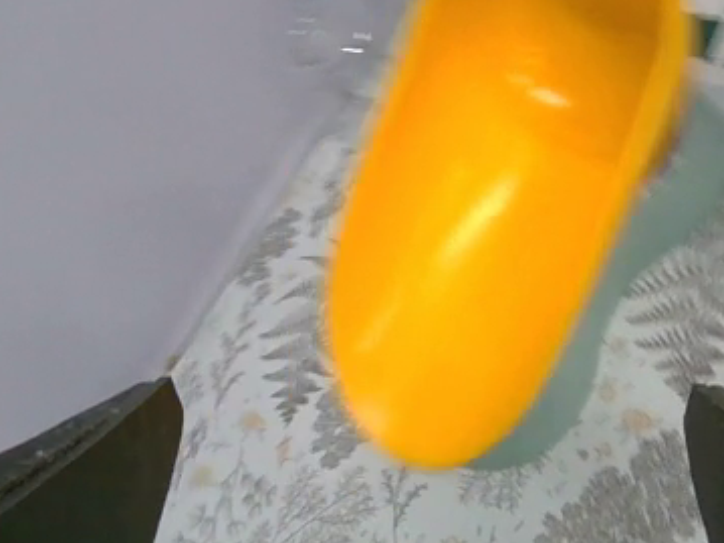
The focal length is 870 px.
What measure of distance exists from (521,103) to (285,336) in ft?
1.731

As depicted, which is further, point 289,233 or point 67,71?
point 289,233

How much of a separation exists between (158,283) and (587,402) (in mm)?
383

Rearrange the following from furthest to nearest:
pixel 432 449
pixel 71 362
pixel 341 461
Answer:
pixel 71 362 → pixel 341 461 → pixel 432 449

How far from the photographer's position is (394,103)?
18.7cm

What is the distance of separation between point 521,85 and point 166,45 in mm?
539

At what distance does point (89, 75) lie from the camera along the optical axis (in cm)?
65.1

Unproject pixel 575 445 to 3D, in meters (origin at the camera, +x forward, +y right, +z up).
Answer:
(0.532, 0.135, -0.109)

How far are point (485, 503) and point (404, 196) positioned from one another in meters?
0.402

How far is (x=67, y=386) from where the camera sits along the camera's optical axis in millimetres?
720

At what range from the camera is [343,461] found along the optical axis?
621mm

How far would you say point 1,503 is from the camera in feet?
0.307

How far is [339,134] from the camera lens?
772 mm

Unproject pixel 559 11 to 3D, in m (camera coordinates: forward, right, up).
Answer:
(0.187, 0.043, 0.057)

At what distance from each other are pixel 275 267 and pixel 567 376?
300mm

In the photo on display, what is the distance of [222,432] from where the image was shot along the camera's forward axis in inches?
27.38

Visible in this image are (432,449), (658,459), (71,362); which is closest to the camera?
(432,449)

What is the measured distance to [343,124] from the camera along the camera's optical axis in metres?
0.775

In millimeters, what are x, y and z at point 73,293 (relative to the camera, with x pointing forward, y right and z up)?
(698, -222, -18)

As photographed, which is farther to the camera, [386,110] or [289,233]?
[289,233]

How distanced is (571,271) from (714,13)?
526 mm

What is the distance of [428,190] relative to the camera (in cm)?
19.1

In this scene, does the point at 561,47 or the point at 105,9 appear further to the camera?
the point at 105,9
